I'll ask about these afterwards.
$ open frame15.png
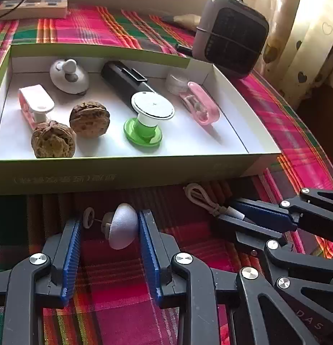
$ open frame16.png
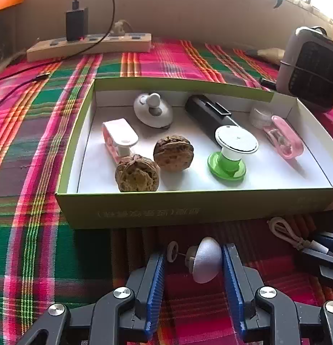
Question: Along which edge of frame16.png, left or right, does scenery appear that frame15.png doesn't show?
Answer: left

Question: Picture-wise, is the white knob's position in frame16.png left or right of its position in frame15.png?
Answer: right

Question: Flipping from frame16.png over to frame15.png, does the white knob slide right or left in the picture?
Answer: left

